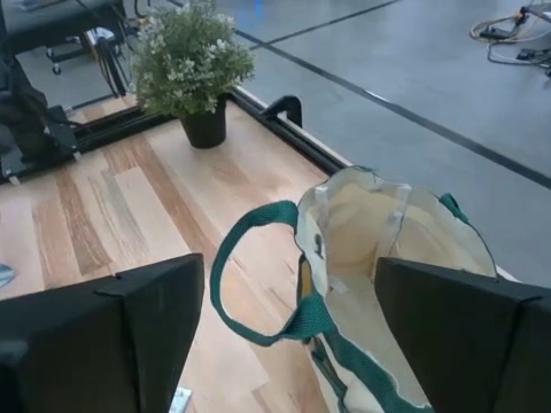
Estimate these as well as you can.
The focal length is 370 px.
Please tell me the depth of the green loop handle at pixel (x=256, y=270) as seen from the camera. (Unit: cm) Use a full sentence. The distance between the lens and the green loop handle at pixel (x=256, y=270) is 44.1 centimeters.
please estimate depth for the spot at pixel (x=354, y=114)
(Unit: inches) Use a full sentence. The spot at pixel (x=354, y=114) is at a depth of 95.9 inches.
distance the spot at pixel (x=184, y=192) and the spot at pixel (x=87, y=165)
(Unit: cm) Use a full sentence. The spot at pixel (x=87, y=165) lies at a distance from the spot at pixel (x=184, y=192) of about 20.8 centimeters.
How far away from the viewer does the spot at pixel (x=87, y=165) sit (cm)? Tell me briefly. The depth of the spot at pixel (x=87, y=165) is 63.4 centimeters.
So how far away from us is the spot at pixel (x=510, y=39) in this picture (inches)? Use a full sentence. The z-distance from the camera to the spot at pixel (x=510, y=39) is 119.5 inches.
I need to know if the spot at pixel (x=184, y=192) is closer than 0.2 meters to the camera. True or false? false
